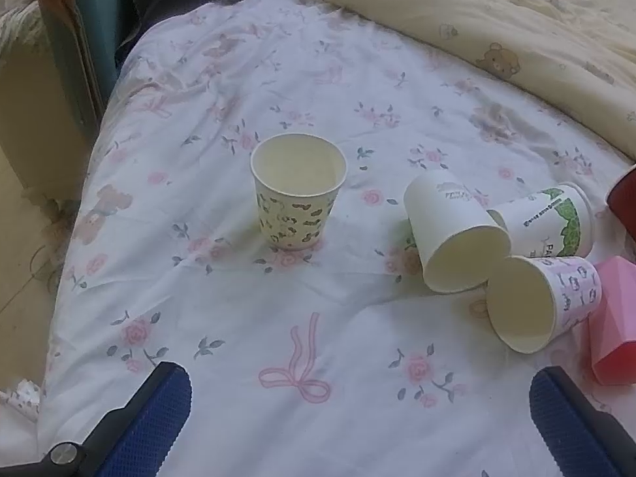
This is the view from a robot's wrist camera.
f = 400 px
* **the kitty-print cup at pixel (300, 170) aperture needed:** 6.1 centimeters
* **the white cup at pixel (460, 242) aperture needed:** 5.8 centimeters
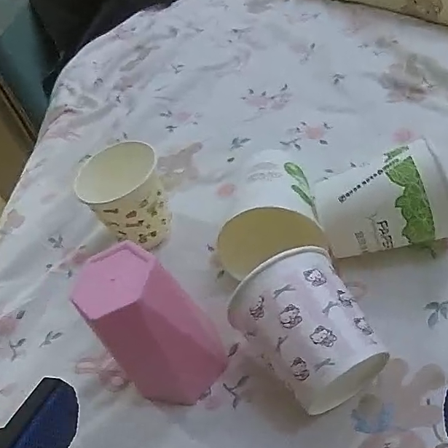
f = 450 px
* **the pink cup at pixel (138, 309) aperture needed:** 5.4 centimeters
